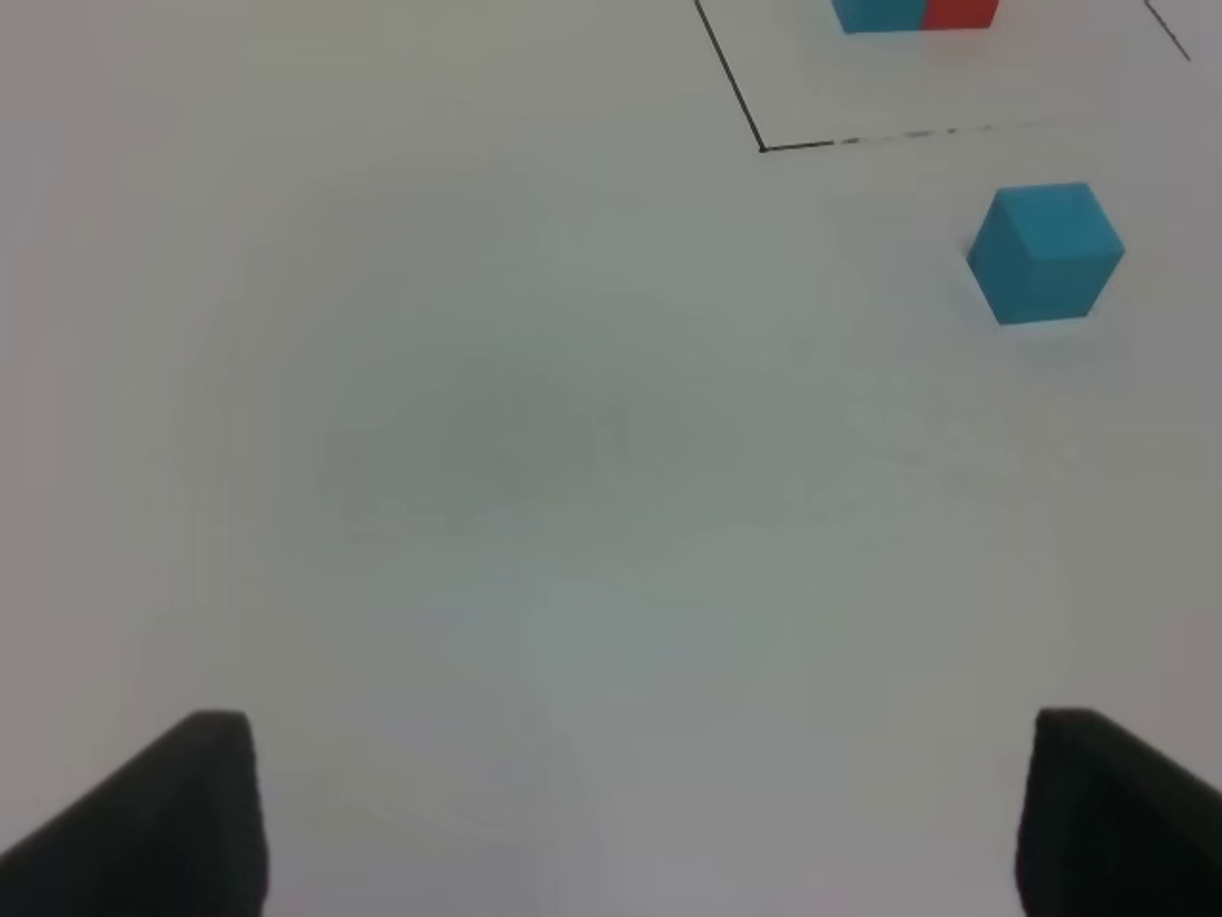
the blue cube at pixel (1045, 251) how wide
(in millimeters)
58 millimeters
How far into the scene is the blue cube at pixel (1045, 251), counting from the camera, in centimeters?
44.4 centimeters
